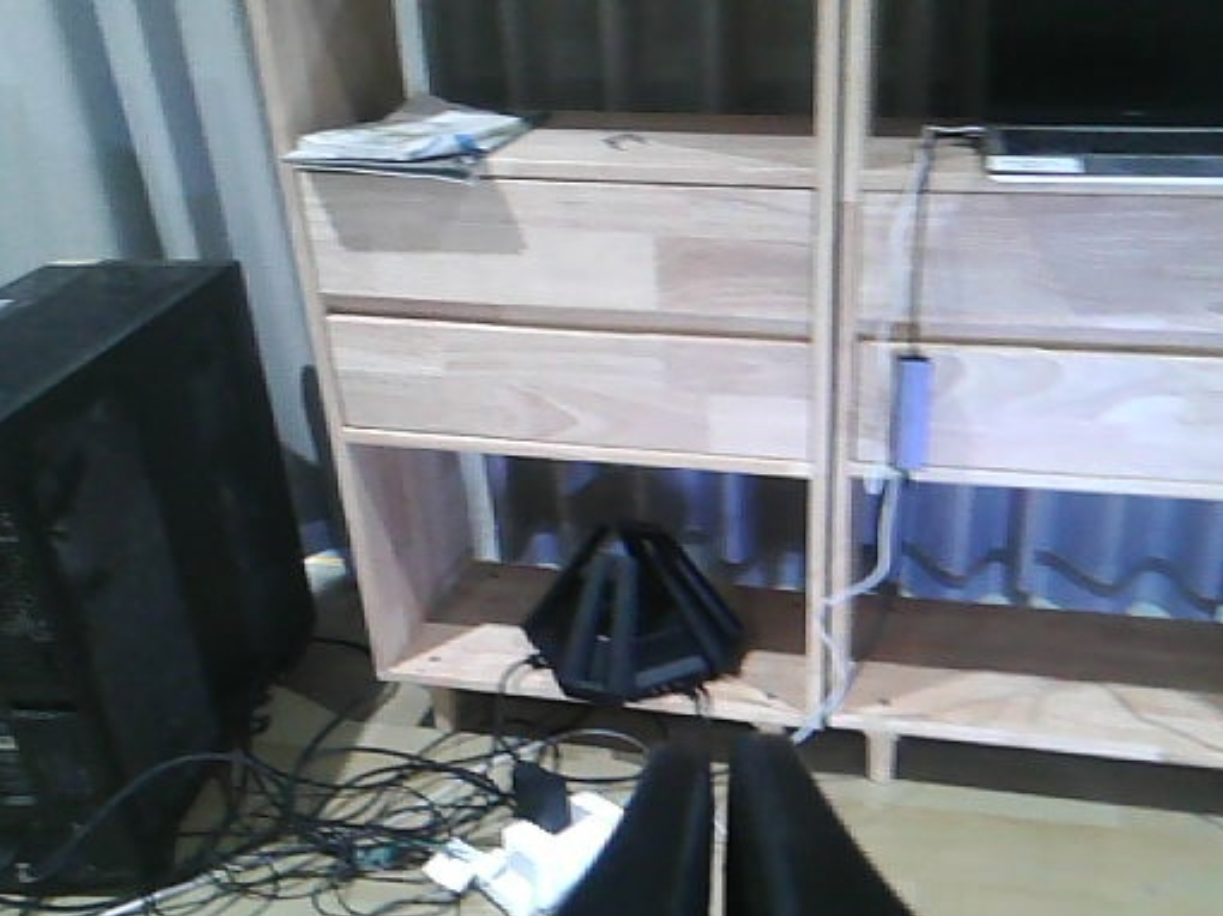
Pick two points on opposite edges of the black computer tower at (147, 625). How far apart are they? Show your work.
Actual span ≈ 75.4 cm
Endpoints: (147, 264), (147, 881)
Apparent span = 881 - 264 = 617 px
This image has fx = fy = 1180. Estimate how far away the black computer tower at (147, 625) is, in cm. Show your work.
Distance = focal length · actual span / apparent span = 1180 · 75.4 / 617 = 144.2 cm
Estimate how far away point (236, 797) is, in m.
1.472
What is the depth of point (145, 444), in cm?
133.8
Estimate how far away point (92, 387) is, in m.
1.242
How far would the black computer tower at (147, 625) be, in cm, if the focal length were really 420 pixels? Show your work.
Distance = focal length · actual span / apparent span = 420 · 75.4 / 617 = 51.3 cm
